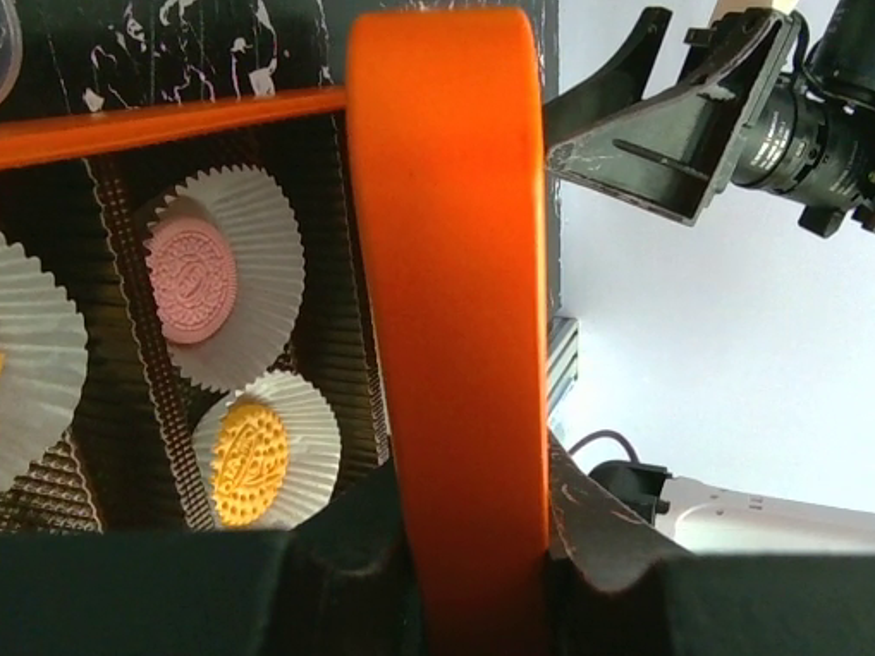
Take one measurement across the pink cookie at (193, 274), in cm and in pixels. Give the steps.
Real size ~ 4.4 cm
Endpoints: (181, 217), (207, 338)
Apparent size = sqrt((207 - 181)**2 + (338 - 217)**2) = 124 px
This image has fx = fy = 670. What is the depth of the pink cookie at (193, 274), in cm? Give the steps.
Distance from the camera = focal length * real size / apparent size = 670 * 4.4 / 124 = 23.8 cm
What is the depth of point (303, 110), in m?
0.21
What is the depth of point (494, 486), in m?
0.08
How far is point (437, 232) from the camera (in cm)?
6.6
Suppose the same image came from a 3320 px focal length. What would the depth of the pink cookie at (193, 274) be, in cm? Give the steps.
Distance from the camera = focal length * real size / apparent size = 3320 * 4.4 / 124 = 117.8 cm
